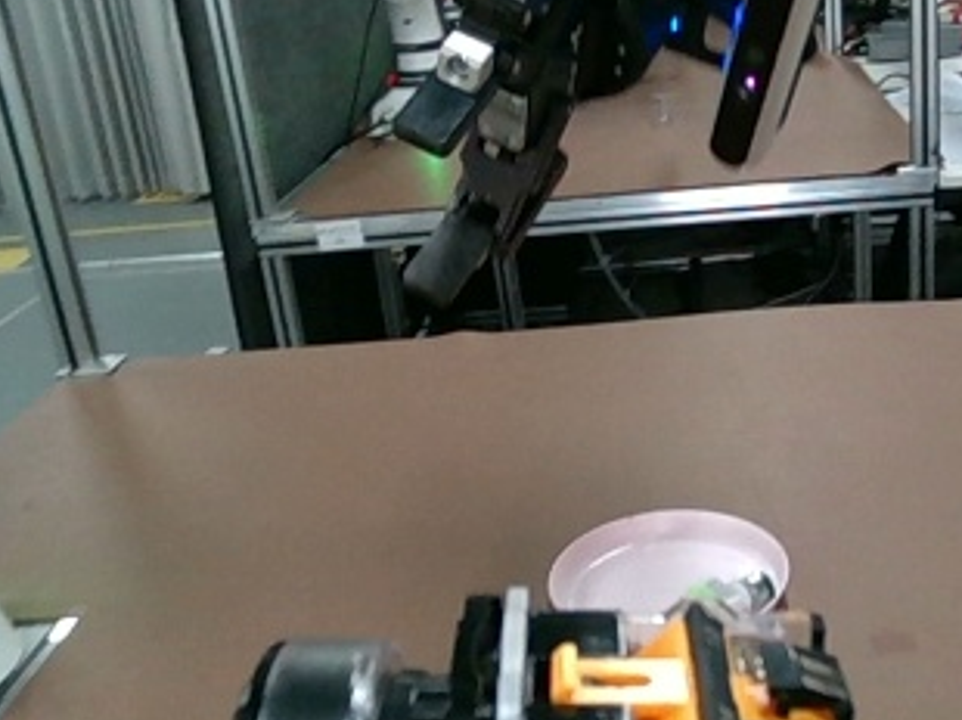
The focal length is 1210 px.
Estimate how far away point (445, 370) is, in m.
1.386
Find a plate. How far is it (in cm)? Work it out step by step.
Position in the image: (643, 563)
Opposite edges: (557, 561), (786, 561)
Apparent size = 786 - 557 = 229 px
True size ~ 18.3 cm
Distance from the camera = focal length * true size / apparent size = 1210 * 18.3 / 229 = 96.7 cm
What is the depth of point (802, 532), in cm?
100.3
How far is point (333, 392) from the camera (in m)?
1.352
